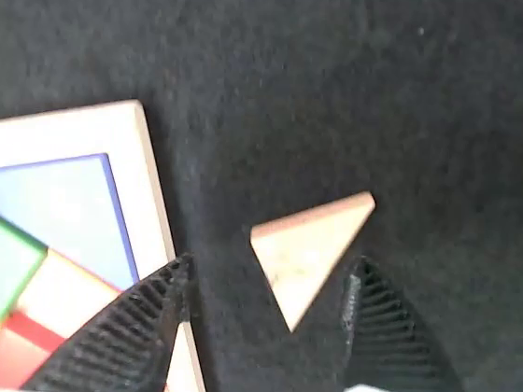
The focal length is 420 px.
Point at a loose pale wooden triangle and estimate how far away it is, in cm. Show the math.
Location: (309, 249)
Opposite edges: (269, 222), (334, 264)
Apparent span = sqrt((334 - 269)^2 + (264 - 222)^2) = 77 px
Actual span: about 2.3 cm
Depth = focal length * actual span / apparent span = 420 * 2.3 / 77 = 12.5 cm
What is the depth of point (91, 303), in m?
0.134
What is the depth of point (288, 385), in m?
0.153
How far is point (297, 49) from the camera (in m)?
0.104
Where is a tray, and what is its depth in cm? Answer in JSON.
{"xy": [148, 153], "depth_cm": 11.3}
